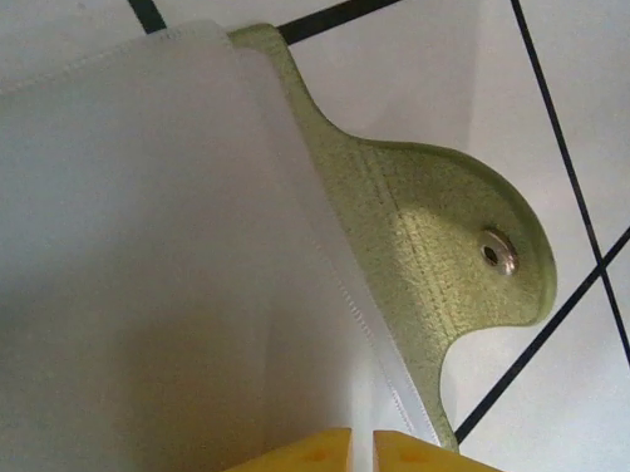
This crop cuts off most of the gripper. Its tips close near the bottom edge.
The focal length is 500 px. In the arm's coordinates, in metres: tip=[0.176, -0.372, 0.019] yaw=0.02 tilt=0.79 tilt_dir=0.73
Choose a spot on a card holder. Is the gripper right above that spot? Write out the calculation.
Card holder: at (439, 239)
Where the gripper would land: (337, 442)
Gap right in the image ≈ 0.021 m
Gap up in the image ≈ 0.042 m
Image right, in the arm's axes = (cos(yaw), sin(yaw)) = (cos(0.02), sin(0.02)) = (1.000, 0.020)
Image up, in the arm's axes = (-sin(yaw), cos(yaw)) = (-0.020, 1.000)
Move = gap right * image right + gap up * image up = 0.021 * (1.000, 0.020) + 0.042 * (-0.020, 1.000) = (0.020, 0.042) m
Goal = tip + move = (0.176, -0.372) + (0.020, 0.042) = (0.196, -0.330) m
Length of the move = sqrt(0.020^2 + 0.042^2) = 0.047 m
Lined up (within 0.02 m)? 0.047 >= 0.02, so no
